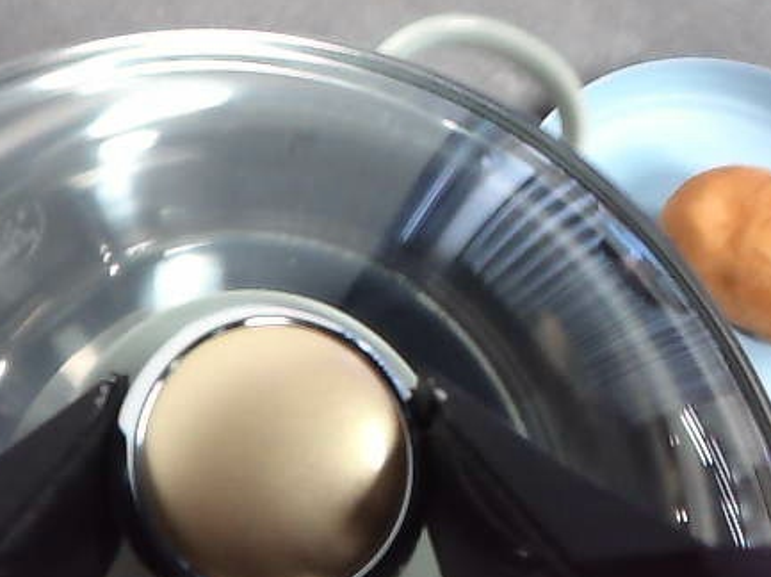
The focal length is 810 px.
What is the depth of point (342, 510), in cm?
10.7
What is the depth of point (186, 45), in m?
0.22
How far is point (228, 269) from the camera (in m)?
0.24
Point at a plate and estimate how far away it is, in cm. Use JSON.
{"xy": [673, 118], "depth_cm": 37.9}
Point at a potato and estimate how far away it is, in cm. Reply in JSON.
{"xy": [748, 228], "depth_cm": 30.8}
